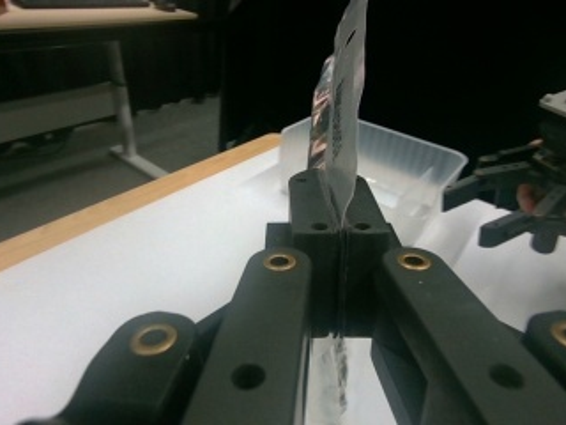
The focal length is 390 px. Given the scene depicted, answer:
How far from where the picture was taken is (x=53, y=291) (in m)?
0.386

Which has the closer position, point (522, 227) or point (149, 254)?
point (522, 227)

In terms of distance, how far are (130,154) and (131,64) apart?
71.6cm

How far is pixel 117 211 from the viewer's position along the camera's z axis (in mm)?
517

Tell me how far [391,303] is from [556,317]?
0.026m

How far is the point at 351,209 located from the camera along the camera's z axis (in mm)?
94

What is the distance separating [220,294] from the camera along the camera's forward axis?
399 millimetres

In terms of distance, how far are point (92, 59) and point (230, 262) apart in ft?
6.908

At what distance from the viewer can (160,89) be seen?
2527 millimetres

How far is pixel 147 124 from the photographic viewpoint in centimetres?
236.7

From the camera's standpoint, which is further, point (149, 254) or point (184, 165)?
point (184, 165)

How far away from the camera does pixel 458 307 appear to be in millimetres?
62

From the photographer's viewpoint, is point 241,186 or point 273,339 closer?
point 273,339

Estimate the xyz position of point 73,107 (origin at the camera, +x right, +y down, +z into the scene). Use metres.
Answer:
(-0.899, -0.452, 1.682)

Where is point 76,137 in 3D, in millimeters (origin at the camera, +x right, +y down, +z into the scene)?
(-1150, -420, 2189)

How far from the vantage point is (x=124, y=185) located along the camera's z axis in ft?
5.954

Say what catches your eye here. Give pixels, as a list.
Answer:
- bag [340, 107]

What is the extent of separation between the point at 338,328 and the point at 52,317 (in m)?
0.357
